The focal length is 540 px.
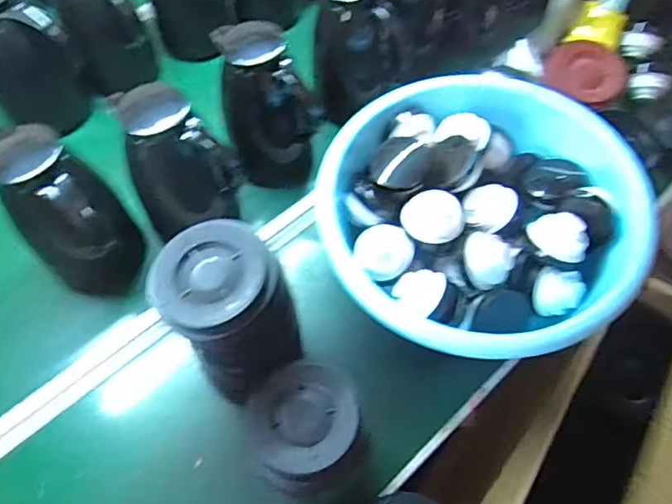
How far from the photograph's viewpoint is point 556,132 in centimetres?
69.8

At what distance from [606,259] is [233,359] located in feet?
1.502

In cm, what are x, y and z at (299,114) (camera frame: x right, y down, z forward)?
(-5.1, -19.8, 78.2)

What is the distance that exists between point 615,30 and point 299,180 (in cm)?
60.9

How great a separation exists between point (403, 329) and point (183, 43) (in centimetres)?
64.9

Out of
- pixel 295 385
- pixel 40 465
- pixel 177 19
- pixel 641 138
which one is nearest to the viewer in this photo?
pixel 295 385

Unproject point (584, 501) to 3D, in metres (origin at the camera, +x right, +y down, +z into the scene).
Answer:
(0.347, 0.349, 0.746)

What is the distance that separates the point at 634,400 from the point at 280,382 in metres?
0.486

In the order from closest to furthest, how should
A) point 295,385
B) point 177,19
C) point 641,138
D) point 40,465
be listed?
point 295,385 < point 40,465 < point 641,138 < point 177,19

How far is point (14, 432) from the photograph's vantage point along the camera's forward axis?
661mm

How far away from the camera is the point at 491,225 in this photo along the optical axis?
67.7 cm

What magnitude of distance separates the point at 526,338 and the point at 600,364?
0.302 metres

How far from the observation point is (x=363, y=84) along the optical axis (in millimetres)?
803

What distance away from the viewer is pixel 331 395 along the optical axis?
568 millimetres

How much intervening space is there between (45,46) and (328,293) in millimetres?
560

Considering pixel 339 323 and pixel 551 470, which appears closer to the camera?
pixel 339 323

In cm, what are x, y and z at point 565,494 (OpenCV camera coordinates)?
(33.3, 35.1, 77.4)

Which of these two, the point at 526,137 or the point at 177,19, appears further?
the point at 177,19

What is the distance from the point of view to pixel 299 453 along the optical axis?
1.771 ft

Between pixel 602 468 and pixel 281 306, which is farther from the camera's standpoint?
pixel 602 468

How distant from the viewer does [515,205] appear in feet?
2.216

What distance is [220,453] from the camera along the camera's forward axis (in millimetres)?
631

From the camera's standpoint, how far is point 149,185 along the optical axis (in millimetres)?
688
